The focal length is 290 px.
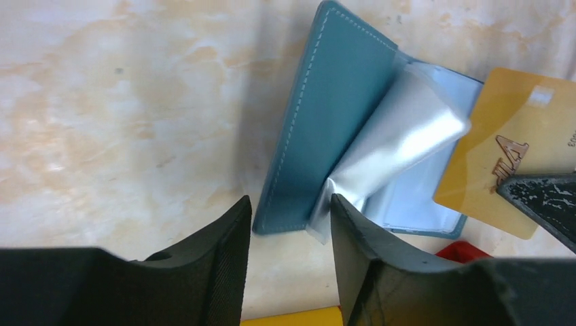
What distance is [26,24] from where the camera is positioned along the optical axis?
115 mm

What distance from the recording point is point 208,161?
14.8 centimetres

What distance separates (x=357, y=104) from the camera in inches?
5.57

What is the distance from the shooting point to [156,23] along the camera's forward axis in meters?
0.127

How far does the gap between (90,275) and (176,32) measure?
12.4 centimetres

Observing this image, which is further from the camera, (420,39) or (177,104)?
(420,39)

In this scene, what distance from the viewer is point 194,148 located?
0.473ft

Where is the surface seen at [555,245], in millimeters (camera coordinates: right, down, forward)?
(224, 70, 247)

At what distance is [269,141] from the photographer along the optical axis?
0.506 feet

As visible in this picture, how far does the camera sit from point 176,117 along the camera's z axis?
13.9 cm

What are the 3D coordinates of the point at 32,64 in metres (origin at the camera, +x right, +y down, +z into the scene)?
(-0.106, -0.040, 0.118)

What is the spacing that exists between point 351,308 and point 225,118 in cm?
10.0

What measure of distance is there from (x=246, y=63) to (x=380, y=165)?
82 mm

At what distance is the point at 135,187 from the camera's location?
5.53 inches

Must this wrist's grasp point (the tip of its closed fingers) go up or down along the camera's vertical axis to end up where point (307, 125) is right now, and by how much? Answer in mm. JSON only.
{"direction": "up", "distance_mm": 36}

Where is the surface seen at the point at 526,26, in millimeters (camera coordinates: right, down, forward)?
(149, -87, 185)

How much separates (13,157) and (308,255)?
15.1 centimetres

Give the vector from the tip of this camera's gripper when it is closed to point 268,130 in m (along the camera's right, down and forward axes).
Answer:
(-0.013, -0.036, 0.004)

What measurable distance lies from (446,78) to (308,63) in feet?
0.305

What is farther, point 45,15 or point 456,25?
point 456,25

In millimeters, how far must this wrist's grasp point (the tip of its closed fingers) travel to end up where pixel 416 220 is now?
93

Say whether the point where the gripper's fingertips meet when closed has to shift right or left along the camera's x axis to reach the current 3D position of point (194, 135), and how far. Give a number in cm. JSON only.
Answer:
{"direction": "left", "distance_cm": 4.8}

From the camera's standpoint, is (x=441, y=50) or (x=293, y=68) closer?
(x=293, y=68)

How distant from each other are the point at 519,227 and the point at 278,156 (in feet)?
0.479

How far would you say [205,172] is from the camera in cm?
14.9
